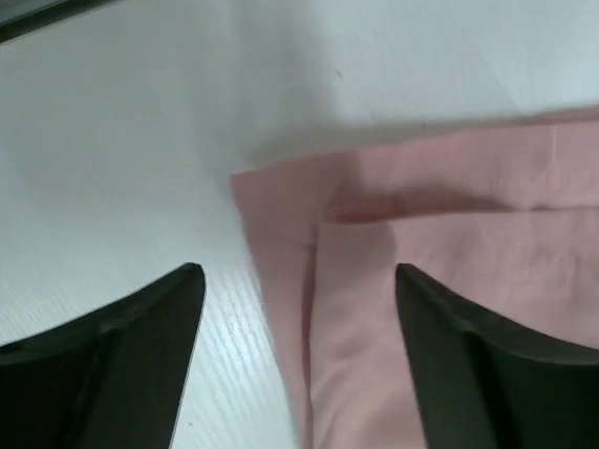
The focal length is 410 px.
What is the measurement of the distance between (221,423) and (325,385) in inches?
2.46

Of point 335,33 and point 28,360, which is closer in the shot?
point 28,360

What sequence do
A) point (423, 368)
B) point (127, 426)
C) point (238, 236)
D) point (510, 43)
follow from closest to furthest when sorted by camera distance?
point (127, 426) → point (423, 368) → point (510, 43) → point (238, 236)

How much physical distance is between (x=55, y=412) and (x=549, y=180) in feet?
0.57

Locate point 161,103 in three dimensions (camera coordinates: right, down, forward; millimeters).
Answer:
(-54, -47, 160)

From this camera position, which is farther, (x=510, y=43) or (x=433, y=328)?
(x=510, y=43)

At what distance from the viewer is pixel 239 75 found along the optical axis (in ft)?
0.51

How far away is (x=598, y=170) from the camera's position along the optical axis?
15.8cm

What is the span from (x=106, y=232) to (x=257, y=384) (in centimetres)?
10.4

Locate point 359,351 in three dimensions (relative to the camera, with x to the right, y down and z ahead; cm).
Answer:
(2.9, 6.1, 19.5)

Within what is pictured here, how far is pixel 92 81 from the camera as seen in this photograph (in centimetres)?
16.0

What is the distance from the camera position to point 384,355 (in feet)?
0.64

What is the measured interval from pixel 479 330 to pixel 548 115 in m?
0.11

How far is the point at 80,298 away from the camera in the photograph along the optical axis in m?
0.20

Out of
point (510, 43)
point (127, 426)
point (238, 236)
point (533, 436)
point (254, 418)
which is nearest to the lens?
point (533, 436)

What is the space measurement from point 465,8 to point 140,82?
122mm

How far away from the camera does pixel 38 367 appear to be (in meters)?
0.06

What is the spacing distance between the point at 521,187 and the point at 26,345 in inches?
6.65

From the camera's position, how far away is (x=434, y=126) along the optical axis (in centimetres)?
15.7

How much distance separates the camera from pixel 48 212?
7.13 inches

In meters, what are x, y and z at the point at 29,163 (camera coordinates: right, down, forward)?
(-0.112, -0.026, 0.173)

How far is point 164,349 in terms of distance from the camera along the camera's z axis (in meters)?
0.11

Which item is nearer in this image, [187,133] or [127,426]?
[127,426]
